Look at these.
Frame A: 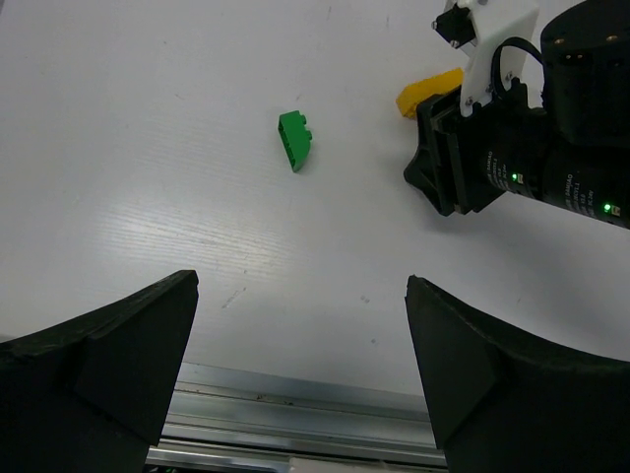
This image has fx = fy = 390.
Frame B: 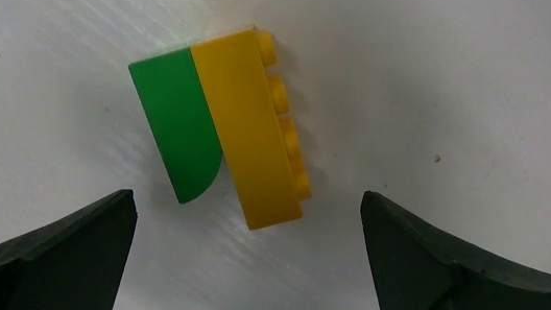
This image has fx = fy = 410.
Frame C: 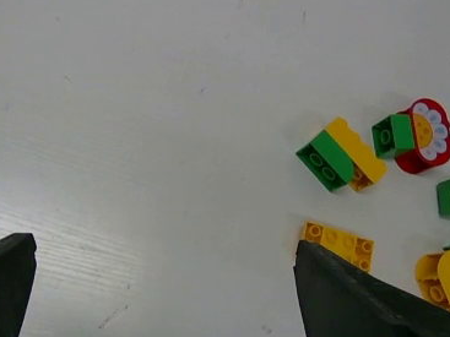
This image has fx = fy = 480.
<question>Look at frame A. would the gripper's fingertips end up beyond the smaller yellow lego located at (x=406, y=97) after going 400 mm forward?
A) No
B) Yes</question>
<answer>B)</answer>
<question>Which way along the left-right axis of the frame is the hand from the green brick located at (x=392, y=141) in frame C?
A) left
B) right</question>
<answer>A)</answer>
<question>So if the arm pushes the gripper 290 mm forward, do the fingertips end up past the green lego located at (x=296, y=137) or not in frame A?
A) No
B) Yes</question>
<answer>B)</answer>
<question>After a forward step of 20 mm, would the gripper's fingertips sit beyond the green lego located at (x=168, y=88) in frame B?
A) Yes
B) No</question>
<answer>A)</answer>
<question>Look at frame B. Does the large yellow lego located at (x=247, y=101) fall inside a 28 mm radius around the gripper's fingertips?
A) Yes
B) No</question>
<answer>B)</answer>
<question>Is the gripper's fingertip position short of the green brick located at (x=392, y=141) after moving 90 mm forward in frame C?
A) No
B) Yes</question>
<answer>B)</answer>
